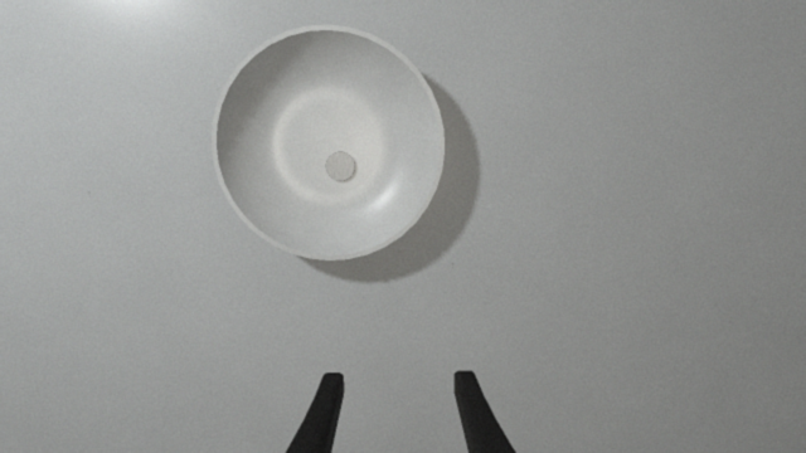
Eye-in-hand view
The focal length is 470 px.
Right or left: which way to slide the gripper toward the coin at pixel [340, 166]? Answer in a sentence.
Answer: Compared with the jaws, the coin at pixel [340, 166] is off to the left.
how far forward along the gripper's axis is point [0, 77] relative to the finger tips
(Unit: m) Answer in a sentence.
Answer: Looking down the gripper's axis, the fingertips are behind point [0, 77] by 0.193 m.
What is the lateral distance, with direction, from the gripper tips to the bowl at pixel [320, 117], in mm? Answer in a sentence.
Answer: The side-to-side move that centers the gripper on the bowl at pixel [320, 117] is 49 mm left.
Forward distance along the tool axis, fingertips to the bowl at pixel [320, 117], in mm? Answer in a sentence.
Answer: The bowl at pixel [320, 117] lies ahead of the gripper tips, along the gripper axis, by 192 mm.
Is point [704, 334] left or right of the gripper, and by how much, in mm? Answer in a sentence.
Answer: For the fingers to line up with point [704, 334], the hand should shift 220 mm right.
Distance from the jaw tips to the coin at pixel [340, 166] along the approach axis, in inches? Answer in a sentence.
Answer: The forward offset of the coin at pixel [340, 166] from the gripper's fingertips along the tool axis is 7.5 in.
